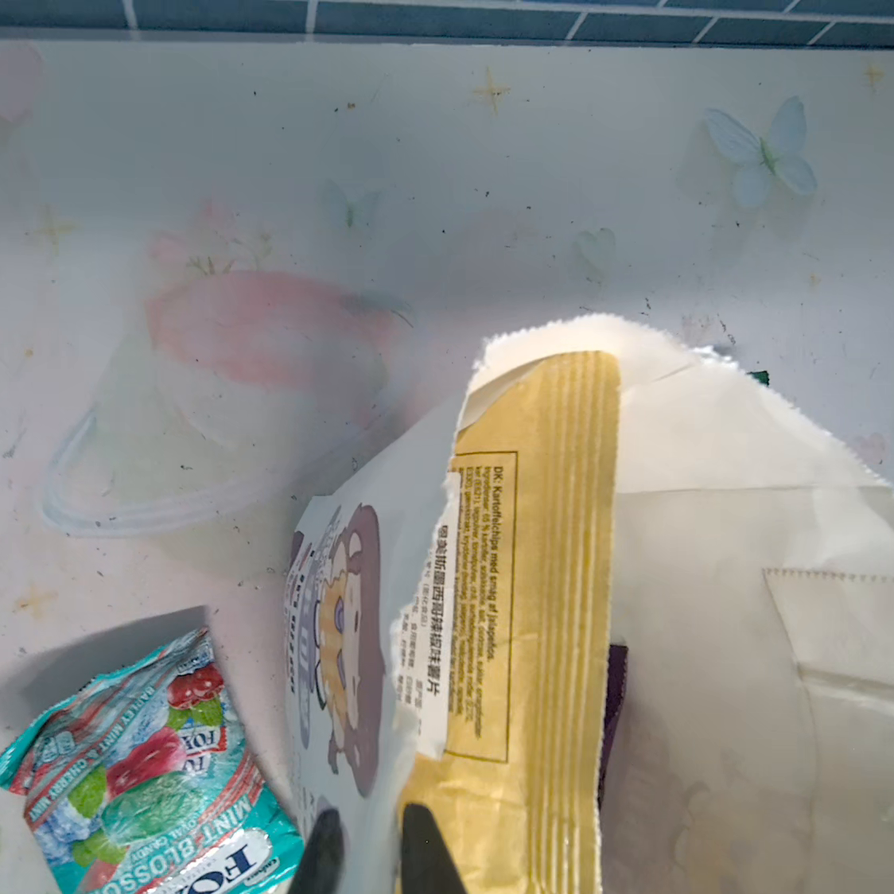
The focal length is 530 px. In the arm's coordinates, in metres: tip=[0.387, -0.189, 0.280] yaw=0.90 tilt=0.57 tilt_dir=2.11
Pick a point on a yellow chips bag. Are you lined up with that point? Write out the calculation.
Yellow chips bag: at (535, 579)
Spot straight below the gripper: (364, 832)
Offset right in the picture ≈ 0.047 m
Offset up in the picture ≈ 0.039 m
Picture right, in the arm's axes = (cos(yaw), sin(yaw)) = (cos(0.90), sin(0.90)) = (0.622, 0.783)
Picture up, in the arm's axes = (-sin(yaw), cos(yaw)) = (-0.783, 0.622)
Move = offset right × picture right + offset up × picture up = 0.047 × (0.622, 0.783) + 0.039 × (-0.783, 0.622) = (-0.001, 0.061) m
Goal = tip + move = (0.387, -0.189) + (-0.001, 0.061) = (0.386, -0.128) m
Length of the move = √((-0.001)² + 0.061²) = 0.061 m
Lined up (within 0.02 m)? 0.061 ≥ 0.02, so no
